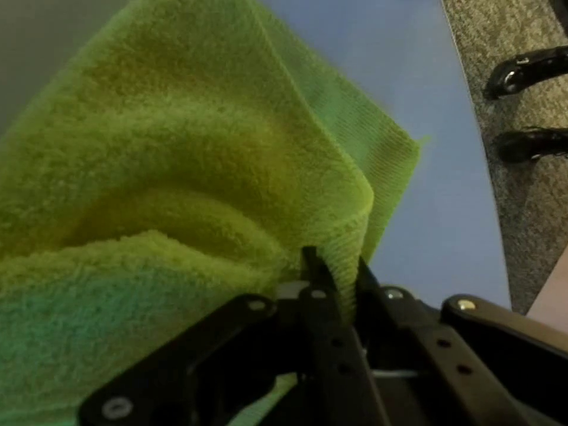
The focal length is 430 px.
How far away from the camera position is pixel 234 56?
0.537ft

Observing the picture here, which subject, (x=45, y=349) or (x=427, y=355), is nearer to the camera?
(x=427, y=355)

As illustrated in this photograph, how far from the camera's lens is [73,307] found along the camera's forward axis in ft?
0.41

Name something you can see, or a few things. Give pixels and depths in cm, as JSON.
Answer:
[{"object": "yellow-green towel", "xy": [193, 136], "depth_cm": 15.3}]

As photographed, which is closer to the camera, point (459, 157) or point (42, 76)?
point (42, 76)

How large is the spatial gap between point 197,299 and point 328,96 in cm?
11.1

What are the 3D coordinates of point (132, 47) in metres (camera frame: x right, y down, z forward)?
(-0.051, -0.056, 0.144)

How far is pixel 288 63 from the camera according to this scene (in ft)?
0.61

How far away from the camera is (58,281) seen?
12.3cm

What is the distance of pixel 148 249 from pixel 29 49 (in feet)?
0.26

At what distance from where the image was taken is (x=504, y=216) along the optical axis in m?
1.53

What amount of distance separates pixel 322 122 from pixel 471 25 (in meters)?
1.36

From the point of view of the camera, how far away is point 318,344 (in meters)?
0.10

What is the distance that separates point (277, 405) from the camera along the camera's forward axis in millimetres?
88

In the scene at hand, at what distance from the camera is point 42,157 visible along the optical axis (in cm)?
12.9

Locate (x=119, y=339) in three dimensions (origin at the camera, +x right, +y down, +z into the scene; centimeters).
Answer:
(-5.2, 4.0, 13.3)

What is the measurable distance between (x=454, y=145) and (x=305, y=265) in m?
0.13

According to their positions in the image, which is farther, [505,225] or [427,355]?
[505,225]
